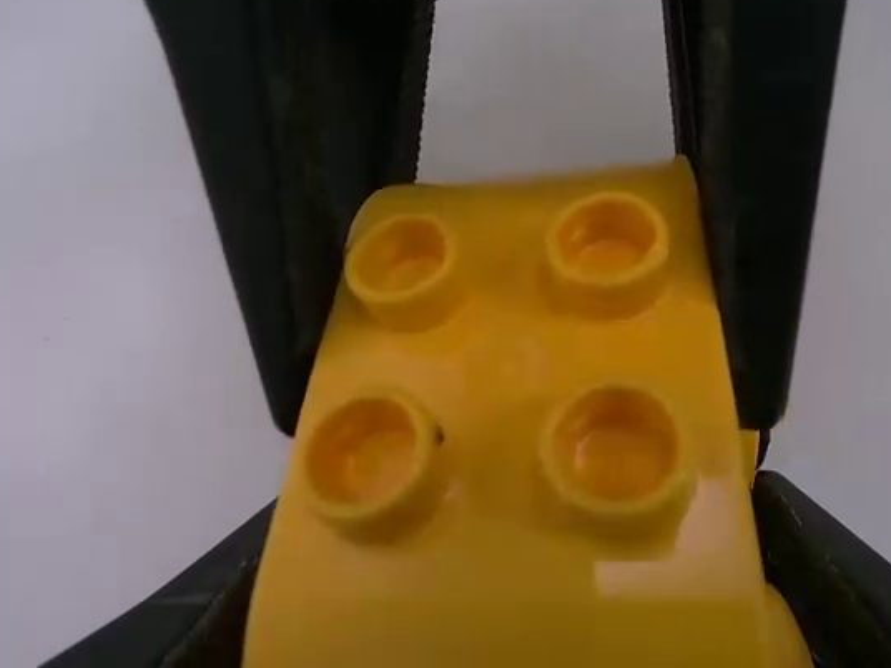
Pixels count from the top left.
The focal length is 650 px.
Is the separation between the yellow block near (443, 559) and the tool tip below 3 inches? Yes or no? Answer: yes
